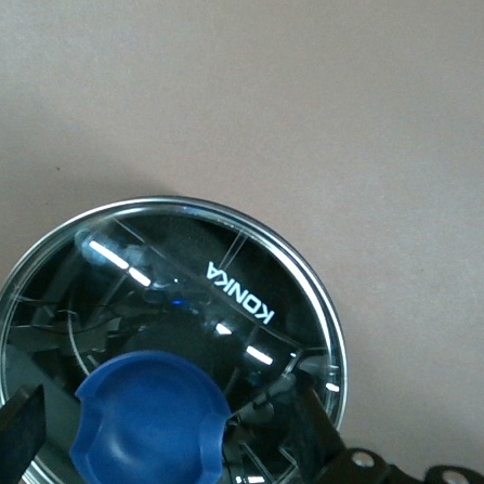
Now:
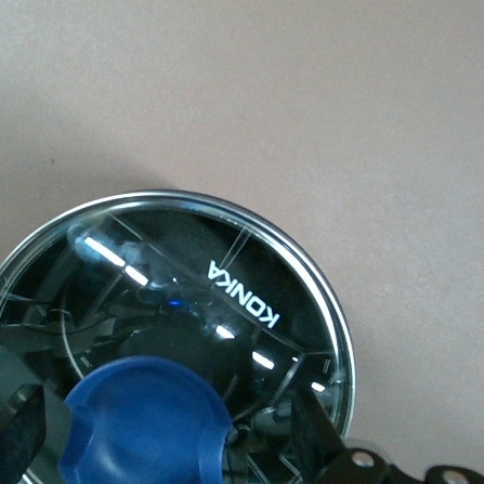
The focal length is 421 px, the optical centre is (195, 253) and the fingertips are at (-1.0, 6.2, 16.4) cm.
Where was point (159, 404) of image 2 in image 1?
[162, 396]
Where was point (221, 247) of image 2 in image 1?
[219, 249]
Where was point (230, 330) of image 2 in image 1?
[228, 327]
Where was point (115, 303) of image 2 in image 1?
[120, 304]
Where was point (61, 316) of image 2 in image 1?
[67, 317]
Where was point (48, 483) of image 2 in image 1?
[60, 474]
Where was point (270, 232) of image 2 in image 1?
[265, 235]
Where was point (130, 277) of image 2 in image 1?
[133, 278]
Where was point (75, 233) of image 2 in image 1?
[81, 237]
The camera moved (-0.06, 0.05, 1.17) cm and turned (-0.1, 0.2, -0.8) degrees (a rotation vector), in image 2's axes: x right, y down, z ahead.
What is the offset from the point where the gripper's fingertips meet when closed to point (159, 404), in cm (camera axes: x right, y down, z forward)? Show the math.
In image 1: (162, 396)
Lens distortion: small
With the camera's turn undone = (162, 396) rotated by (0.1, -0.2, 0.8) degrees = (159, 395)
Disparity in y = 395 - 404 = -9 px, too small to triangulate
Depth by eye ~ 14.2 cm
Right of the camera = (x - centre x) * depth / focal length = (159 - 195) * 14.2 / 421 = -1.2 cm
Down from the camera = (y - centre y) * depth / focal length = (404 - 253) * 14.2 / 421 = 5.1 cm
Offset = (right, down, depth) - fingertips = (-1.2, 5.1, 14.2) - (-1.0, 6.2, 16.4) = (-0.2, -1.1, -2.2) cm
Is that point where the fingertips would close? maybe
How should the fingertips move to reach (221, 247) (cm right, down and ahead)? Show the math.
In image 1: (219, 249)
Lens distortion: small
With the camera's turn undone = (219, 249) rotated by (0.1, -0.2, 0.8) degrees = (218, 249)
Disparity in x = 218 - 221 = -3 px, too small to triangulate
Depth by eye ~ 18.9 cm
Right of the camera = (x - centre x) * depth / focal length = (221 - 195) * 18.9 / 421 = 1.2 cm
Down from the camera = (y - centre y) * depth / focal length = (247 - 253) * 18.9 / 421 = -0.3 cm
Offset = (right, down, depth) - fingertips = (1.2, -0.3, 18.9) - (-1.0, 6.2, 16.4) = (2.2, -6.5, 2.5) cm
Is that point where the fingertips would close? no
